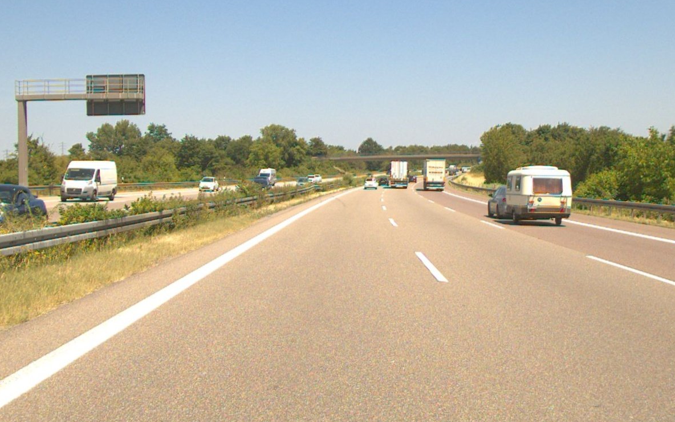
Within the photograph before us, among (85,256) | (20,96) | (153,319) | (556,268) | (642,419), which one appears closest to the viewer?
(642,419)

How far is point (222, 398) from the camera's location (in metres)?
6.51

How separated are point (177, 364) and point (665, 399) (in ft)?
12.7

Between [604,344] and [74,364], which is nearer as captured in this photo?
[74,364]

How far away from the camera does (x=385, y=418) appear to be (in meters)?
6.02

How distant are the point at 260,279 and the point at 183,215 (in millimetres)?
12361

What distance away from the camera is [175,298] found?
39.1 ft

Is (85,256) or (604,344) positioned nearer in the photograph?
(604,344)

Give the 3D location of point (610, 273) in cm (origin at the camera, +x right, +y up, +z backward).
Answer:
(479, -105, -1605)

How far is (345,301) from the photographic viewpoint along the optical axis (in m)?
11.8

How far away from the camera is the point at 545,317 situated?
10.6m

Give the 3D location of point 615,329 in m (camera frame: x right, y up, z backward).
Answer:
(2.95, -1.20, -9.75)

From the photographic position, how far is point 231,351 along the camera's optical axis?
8377mm

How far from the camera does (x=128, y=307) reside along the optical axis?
11064 millimetres

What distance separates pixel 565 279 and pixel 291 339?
7.17 m

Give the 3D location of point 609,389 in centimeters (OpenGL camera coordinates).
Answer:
(207, -129, -699)

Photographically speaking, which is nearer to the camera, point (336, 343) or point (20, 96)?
point (336, 343)

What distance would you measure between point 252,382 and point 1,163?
72412 mm

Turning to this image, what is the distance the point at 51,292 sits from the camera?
11.8 metres

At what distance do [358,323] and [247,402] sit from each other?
361 cm

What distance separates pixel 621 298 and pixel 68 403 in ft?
27.2

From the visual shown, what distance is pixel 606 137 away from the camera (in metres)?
64.4

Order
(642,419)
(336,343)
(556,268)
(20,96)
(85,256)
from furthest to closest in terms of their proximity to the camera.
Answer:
(20,96)
(556,268)
(85,256)
(336,343)
(642,419)
